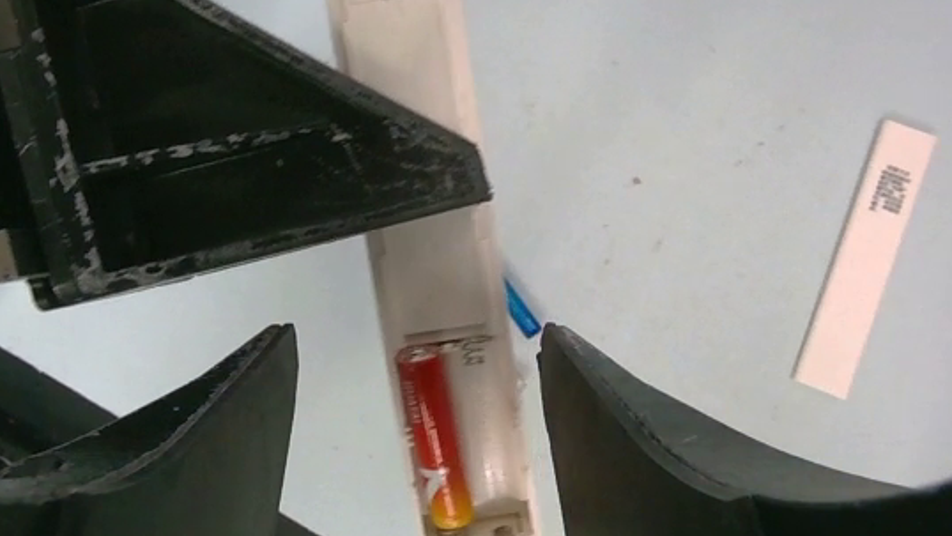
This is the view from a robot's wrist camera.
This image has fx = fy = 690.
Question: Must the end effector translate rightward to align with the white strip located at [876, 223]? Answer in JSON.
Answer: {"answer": true}

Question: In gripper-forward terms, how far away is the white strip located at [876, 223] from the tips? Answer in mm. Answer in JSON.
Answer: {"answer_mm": 166}

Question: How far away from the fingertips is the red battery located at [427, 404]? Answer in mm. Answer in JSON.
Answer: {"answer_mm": 15}

